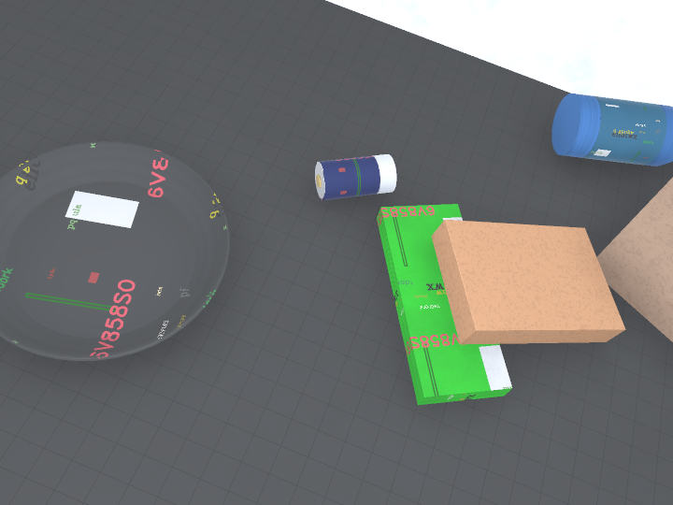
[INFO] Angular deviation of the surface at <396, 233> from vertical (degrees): 90
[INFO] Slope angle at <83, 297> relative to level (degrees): 0
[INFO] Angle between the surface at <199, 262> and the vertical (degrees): 59
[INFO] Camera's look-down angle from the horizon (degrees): 57
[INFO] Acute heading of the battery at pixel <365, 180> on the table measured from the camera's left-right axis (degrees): 15
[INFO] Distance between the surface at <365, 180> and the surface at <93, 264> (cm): 17.7
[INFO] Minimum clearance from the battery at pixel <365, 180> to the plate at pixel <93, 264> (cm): 6.7
